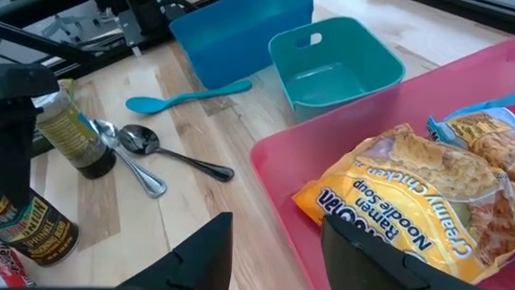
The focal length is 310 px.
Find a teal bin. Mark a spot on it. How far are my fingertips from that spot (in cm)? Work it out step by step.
Where the fingertips would meet: pixel (279, 228), depth: about 10.9 cm
Teal bin: pixel (341, 67), depth: about 38.9 cm
Forward = object depth - fingertip depth = 38.9 - 10.9 = 28.0 cm
Right of the fingertips: about 10.5 cm
Down from the fingertips: about -15.3 cm
Distance = sqrt(forward^2 + right^2 + down^2) = sqrt(28.0^2 + 10.5^2 + (-15.3)^2) = 33.6 cm
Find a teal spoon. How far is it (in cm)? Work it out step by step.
Pixel: (150, 105)
Edges: (127, 108), (248, 89)
Size in the image = sqrt((248 - 127)^2 + (108 - 89)^2) = 122 px
Physical size: about 17.4 cm
Distance = focal length * physical size / size in the image = 310 * 17.4 / 122 = 44.2 cm
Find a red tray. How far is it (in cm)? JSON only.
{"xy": [509, 68], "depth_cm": 26.7}
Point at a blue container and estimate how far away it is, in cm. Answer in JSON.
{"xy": [223, 43], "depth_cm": 39.5}
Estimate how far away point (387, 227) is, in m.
0.199
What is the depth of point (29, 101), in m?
0.237
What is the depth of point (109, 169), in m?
0.376
